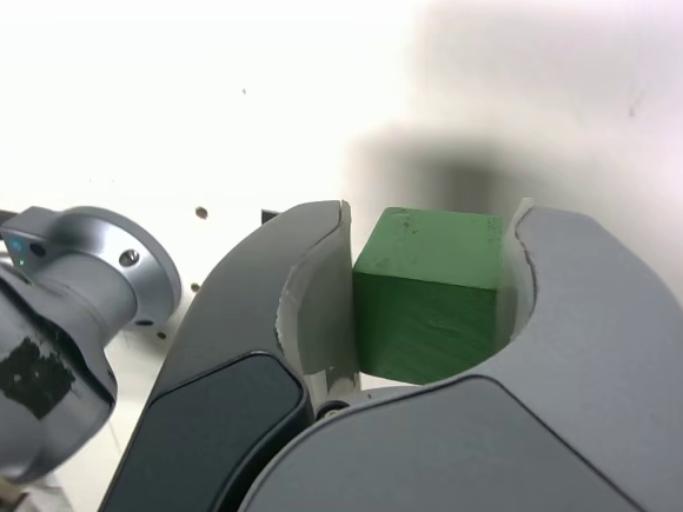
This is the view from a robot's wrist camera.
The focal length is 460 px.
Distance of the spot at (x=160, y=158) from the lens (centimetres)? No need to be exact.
around 28 centimetres
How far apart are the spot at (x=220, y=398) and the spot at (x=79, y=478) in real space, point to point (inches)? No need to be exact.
around 25 inches
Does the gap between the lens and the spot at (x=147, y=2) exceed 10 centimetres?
yep
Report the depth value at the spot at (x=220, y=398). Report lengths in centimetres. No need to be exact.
around 7 centimetres
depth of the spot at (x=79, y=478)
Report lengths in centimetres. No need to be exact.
around 57 centimetres
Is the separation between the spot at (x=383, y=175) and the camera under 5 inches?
nope
